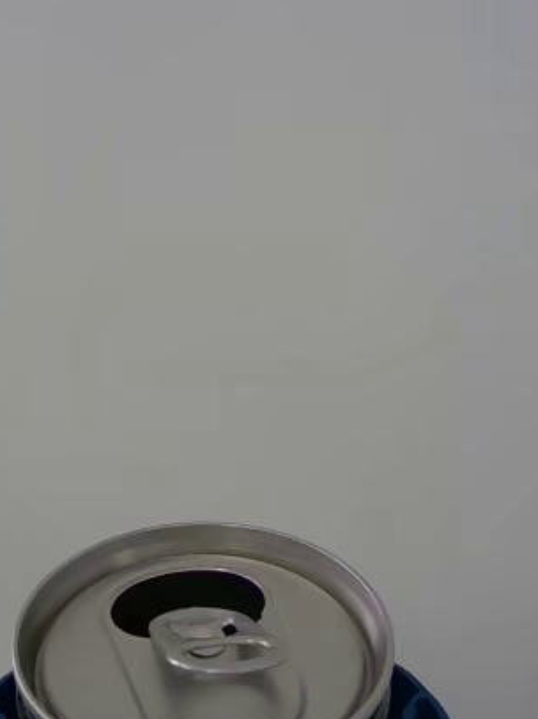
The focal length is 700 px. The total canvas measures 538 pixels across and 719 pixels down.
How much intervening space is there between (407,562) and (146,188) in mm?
148

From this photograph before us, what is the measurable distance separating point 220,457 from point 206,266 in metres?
0.068

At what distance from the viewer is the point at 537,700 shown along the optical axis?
0.683 feet

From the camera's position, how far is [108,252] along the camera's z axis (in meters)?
0.250

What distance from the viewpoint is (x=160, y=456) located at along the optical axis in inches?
10.42

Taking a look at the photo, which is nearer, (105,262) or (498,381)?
(498,381)

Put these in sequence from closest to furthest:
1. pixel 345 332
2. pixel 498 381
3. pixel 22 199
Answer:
pixel 498 381 < pixel 345 332 < pixel 22 199

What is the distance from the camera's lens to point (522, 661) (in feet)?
0.681

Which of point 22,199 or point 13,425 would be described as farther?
point 13,425

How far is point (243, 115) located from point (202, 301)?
0.059 metres

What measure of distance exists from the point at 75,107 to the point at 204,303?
0.265 ft

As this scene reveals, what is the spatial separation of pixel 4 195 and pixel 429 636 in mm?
223

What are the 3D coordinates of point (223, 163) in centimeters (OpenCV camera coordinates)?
(-1.4, -5.9, 21.8)

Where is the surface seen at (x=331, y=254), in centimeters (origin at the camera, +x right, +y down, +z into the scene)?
(1.8, -3.0, 20.8)

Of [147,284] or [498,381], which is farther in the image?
[147,284]

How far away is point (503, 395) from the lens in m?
0.191

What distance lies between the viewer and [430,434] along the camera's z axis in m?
0.205

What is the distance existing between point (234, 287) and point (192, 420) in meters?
0.053

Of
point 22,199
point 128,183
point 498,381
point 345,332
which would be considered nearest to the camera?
point 498,381

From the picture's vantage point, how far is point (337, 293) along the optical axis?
0.210 meters

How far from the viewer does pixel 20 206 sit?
0.875 ft

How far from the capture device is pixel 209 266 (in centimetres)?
23.0

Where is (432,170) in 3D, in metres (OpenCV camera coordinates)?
(0.041, -0.048, 0.188)
